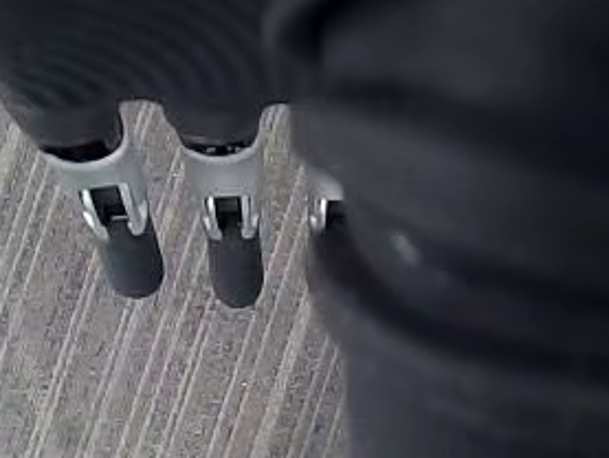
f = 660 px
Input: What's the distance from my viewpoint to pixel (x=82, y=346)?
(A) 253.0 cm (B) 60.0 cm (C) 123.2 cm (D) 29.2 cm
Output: (B)
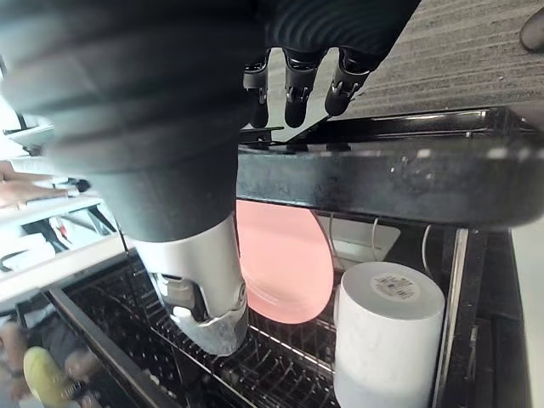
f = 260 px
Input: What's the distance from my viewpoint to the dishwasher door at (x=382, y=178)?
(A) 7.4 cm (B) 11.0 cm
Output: (A)
